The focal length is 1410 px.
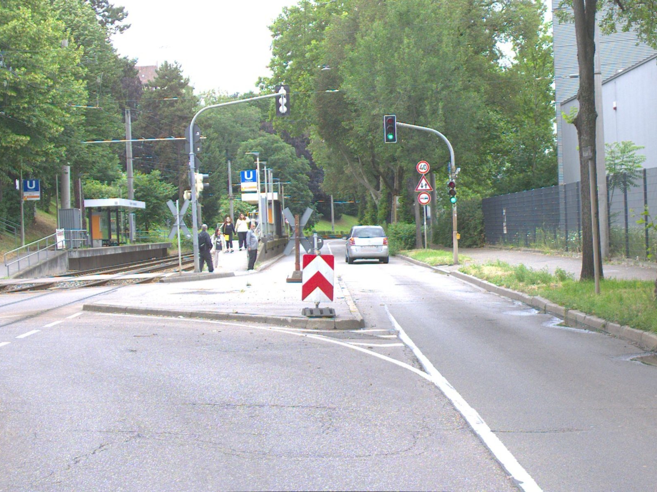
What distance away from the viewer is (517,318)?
79.3ft

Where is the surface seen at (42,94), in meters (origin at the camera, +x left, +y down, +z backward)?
(11.89, -6.26, -58.50)

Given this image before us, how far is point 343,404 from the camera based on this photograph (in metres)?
12.3

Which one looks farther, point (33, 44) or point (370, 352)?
point (33, 44)

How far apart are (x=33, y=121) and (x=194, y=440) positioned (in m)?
51.5

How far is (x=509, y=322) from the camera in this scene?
23044 mm

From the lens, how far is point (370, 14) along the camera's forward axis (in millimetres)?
76712

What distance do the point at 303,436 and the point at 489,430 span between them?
1.48 meters

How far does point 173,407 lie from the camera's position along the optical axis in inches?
470

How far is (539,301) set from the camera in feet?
93.5

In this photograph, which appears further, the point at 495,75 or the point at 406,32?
the point at 495,75

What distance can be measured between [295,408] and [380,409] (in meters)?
0.72

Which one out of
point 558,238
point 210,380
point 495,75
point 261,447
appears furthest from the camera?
point 495,75

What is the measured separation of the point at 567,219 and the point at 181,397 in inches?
1643

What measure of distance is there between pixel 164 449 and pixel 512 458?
2351 millimetres

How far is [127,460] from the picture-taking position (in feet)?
30.1

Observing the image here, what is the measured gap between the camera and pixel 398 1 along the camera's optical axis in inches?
2693

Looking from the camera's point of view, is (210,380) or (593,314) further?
(593,314)

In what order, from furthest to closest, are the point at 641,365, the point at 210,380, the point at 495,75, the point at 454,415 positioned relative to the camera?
1. the point at 495,75
2. the point at 641,365
3. the point at 210,380
4. the point at 454,415

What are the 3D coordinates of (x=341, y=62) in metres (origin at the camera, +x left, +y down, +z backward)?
(-0.68, -9.88, -76.09)

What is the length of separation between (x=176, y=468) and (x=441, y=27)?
60.2 m

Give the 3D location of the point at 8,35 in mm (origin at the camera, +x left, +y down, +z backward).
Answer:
(13194, -8617, -57965)

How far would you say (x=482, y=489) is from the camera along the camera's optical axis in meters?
8.19
